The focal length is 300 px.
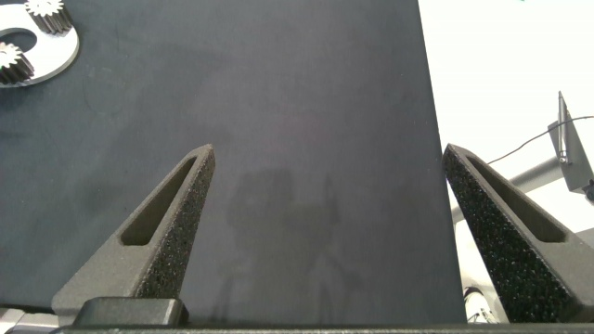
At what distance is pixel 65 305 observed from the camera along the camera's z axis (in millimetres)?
62

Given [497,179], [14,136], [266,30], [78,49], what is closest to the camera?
[497,179]

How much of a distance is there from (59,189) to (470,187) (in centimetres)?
38.6

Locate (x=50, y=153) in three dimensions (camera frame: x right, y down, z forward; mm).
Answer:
(-282, -16, 337)

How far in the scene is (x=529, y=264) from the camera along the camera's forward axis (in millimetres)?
76

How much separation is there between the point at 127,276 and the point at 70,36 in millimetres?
474

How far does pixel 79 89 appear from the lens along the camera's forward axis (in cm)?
37.7

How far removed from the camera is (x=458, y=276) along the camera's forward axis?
14.39 inches

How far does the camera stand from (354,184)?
392 millimetres

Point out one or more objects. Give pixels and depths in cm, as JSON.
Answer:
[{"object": "disc", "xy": [56, 51], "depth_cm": 38.7}]

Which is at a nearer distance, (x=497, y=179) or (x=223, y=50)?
(x=497, y=179)

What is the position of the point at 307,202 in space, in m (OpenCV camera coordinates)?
(0.008, 0.043, 0.370)

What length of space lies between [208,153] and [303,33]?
0.44 metres

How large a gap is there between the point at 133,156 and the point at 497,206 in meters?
0.37

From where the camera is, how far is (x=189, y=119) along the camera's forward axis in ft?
1.27

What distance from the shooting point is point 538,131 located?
0.66m

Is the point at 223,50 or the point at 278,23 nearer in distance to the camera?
the point at 223,50

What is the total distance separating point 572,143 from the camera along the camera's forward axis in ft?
1.94
